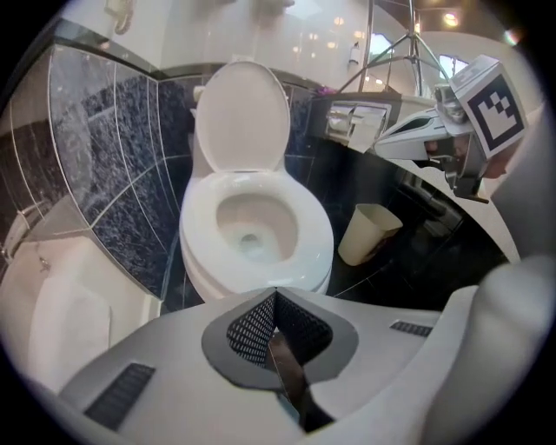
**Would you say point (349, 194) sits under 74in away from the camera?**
Yes.

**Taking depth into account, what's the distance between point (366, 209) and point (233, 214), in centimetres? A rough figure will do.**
They're about 70cm apart.

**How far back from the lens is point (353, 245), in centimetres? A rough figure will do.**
The camera is 65cm from point (353, 245).

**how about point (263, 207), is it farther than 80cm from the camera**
No.

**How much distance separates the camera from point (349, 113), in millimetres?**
Somewhere near 403mm.

